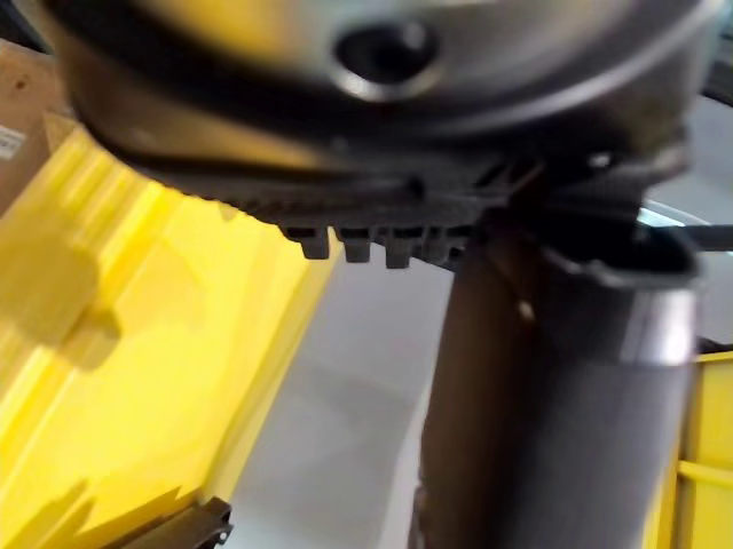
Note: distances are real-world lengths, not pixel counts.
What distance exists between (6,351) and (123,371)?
58 millimetres

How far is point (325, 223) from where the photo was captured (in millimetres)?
79

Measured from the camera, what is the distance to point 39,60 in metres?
0.325

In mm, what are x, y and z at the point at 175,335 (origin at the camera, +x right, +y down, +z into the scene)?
(-124, 26, 207)

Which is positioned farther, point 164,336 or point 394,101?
point 164,336

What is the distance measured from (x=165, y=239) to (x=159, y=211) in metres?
0.017

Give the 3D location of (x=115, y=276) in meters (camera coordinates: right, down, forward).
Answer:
(-0.110, -0.007, 0.140)

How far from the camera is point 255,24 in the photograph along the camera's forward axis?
4.1 centimetres

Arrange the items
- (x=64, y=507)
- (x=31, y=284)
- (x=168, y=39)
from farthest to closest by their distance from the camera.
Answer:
1. (x=64, y=507)
2. (x=31, y=284)
3. (x=168, y=39)

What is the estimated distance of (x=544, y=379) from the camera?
48 millimetres

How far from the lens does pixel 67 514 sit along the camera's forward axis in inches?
6.37

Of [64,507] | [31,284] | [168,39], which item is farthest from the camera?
[64,507]

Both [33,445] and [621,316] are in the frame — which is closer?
[621,316]

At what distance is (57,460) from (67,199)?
0.363 ft

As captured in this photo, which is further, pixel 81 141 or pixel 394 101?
pixel 81 141

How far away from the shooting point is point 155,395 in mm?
208

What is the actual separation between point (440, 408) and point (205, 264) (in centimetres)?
18.9

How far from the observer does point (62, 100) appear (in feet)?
1.034

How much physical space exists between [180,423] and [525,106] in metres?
0.302

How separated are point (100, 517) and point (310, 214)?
24.0 cm

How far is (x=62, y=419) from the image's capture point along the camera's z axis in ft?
0.458

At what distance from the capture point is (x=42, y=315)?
0.120 meters

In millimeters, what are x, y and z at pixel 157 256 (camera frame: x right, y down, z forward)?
(-107, -17, 163)
